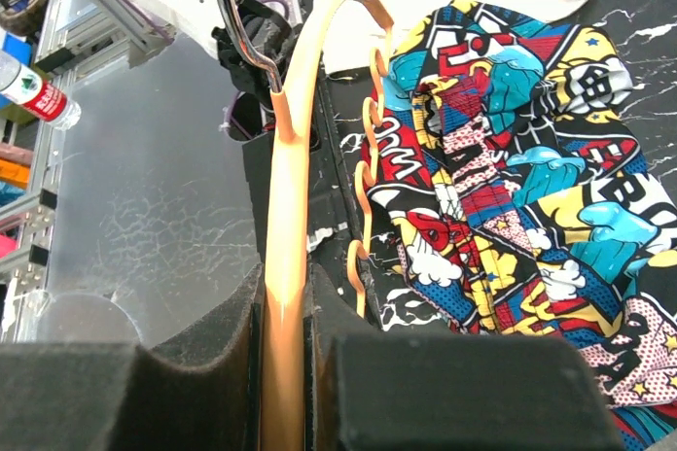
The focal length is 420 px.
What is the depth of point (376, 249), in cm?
45.4
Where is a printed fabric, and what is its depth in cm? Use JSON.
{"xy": [551, 247], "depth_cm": 34.8}
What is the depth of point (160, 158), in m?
0.664
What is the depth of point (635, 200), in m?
0.350
